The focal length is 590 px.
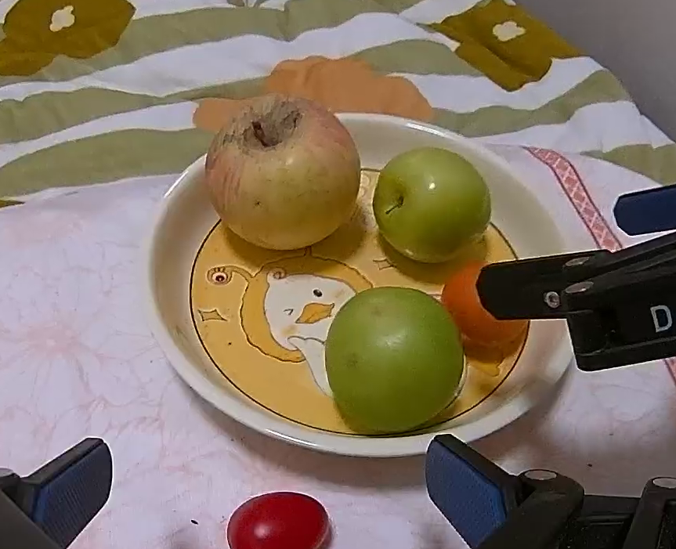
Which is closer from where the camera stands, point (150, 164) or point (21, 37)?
point (150, 164)

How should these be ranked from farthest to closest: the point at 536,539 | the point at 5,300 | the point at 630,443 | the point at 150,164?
1. the point at 150,164
2. the point at 5,300
3. the point at 630,443
4. the point at 536,539

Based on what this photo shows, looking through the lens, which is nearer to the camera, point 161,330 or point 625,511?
point 625,511

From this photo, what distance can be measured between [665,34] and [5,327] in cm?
104.0

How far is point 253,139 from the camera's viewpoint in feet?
0.840

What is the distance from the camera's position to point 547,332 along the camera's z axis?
24.1 centimetres

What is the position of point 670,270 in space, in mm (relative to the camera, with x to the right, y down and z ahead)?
(72, -2, 112)

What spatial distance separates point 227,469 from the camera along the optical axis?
0.217 meters

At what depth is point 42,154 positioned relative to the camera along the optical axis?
621 mm

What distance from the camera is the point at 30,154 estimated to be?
62.3 cm

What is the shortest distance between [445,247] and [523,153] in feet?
0.461

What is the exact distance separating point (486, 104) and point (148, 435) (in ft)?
2.022

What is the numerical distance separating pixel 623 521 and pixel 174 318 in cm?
19.5

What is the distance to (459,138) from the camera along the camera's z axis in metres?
0.309

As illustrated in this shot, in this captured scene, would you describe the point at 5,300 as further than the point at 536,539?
Yes

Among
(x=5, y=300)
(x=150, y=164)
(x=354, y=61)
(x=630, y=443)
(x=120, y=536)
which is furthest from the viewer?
(x=354, y=61)

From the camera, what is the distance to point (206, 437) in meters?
0.226

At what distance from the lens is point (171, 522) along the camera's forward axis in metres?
0.201

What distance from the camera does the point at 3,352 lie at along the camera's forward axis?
244mm

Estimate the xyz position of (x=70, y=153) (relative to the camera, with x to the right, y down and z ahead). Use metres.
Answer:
(-0.306, -0.144, 0.617)

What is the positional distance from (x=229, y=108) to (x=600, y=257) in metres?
0.605

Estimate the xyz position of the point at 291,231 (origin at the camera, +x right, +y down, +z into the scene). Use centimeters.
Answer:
(-2.0, -1.9, 25.3)

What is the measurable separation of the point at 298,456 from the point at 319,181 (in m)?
0.113
